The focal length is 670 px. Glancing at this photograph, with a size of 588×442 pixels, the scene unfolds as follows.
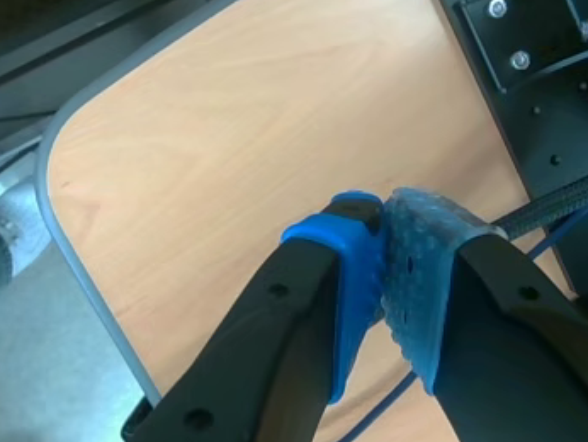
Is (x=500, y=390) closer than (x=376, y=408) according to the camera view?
Yes

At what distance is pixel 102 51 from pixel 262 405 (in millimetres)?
608

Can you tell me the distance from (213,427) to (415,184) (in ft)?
1.039

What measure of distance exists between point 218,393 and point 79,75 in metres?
0.644

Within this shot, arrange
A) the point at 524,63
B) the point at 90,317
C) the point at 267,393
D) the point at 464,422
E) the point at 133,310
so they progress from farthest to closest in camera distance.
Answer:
the point at 90,317 → the point at 133,310 → the point at 524,63 → the point at 464,422 → the point at 267,393

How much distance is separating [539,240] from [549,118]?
7.1cm

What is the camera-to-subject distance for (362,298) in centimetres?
11.9

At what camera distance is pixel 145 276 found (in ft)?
1.220

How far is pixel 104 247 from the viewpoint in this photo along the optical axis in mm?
367

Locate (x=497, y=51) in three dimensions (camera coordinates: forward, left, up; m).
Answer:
(0.347, -0.108, 0.090)

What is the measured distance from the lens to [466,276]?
9.9 cm

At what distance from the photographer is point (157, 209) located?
366 mm

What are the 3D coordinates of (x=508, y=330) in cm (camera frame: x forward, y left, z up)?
(8.7, -2.8, -1.4)

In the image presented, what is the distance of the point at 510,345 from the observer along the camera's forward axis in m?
0.087

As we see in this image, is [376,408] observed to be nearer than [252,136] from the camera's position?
No

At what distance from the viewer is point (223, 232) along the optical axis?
0.370 metres

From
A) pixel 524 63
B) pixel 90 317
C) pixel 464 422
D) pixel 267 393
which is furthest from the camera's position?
pixel 90 317

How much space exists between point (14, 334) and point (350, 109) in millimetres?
937

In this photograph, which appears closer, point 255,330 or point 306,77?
point 255,330

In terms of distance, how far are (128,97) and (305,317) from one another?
29.0 centimetres

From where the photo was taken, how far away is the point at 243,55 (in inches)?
13.94

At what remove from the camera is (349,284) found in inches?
4.37

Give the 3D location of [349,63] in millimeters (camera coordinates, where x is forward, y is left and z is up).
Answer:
(359, -30, 85)
